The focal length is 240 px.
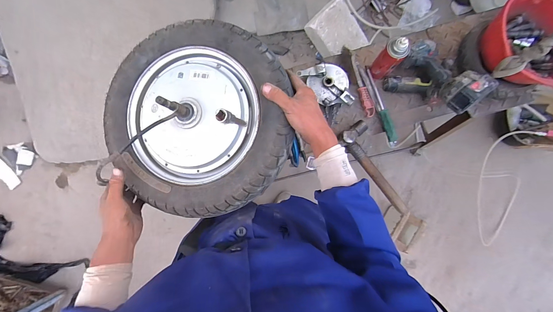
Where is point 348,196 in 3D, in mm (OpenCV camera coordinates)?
(111, 62, 375)

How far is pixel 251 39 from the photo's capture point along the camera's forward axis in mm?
462

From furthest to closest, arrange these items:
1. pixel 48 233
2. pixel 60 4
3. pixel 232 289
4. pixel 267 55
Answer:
pixel 48 233 > pixel 60 4 > pixel 267 55 > pixel 232 289

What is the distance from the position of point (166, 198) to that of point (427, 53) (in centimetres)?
80.4

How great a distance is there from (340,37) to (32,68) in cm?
174.3

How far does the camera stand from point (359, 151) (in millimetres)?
728

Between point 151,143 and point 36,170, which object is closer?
point 151,143

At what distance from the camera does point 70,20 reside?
1.317 metres

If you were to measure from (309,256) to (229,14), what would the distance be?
1496mm

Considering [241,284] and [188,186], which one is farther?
[188,186]

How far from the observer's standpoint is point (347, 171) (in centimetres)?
40.4

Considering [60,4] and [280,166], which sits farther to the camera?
[60,4]

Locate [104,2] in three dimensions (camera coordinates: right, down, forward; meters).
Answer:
(-0.925, -0.820, 1.303)

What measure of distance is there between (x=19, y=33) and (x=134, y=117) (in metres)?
1.498

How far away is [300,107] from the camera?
42.0 cm

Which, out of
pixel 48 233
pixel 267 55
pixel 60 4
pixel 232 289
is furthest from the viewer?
pixel 48 233

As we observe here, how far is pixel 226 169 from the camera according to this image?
0.459 metres

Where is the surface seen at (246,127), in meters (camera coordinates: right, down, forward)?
(-0.058, -0.053, 0.463)

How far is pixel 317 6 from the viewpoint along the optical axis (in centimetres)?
141.5

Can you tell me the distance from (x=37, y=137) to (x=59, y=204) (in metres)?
0.428

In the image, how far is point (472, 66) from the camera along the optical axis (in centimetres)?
71.4

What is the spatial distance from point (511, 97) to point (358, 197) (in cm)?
72.8

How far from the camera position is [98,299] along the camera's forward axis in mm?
388
